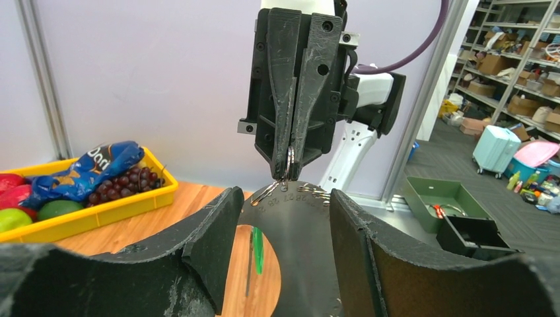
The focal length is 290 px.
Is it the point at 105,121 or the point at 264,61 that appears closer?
the point at 264,61

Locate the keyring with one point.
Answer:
[290,160]

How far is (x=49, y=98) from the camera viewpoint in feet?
2.63

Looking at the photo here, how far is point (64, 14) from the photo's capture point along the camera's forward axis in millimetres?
712

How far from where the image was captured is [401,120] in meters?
0.78

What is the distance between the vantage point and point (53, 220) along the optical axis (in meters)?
0.55

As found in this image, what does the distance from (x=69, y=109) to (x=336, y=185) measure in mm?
812

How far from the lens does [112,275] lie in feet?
0.14

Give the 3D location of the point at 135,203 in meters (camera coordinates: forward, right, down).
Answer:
(0.657, -0.347, 0.097)

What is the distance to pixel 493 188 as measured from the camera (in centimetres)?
298.7

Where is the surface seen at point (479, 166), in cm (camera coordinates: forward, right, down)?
(336.2, 230.4, 5.7)

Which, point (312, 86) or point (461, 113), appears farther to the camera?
point (461, 113)

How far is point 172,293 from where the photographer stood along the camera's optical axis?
61mm

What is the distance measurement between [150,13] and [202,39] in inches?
5.44

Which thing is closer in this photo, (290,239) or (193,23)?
(290,239)

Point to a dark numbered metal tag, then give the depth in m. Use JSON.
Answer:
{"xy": [297, 224], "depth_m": 0.150}

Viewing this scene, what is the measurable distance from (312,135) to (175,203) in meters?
0.62

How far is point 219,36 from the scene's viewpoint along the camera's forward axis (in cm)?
71.6

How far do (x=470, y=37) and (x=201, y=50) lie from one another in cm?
670.8
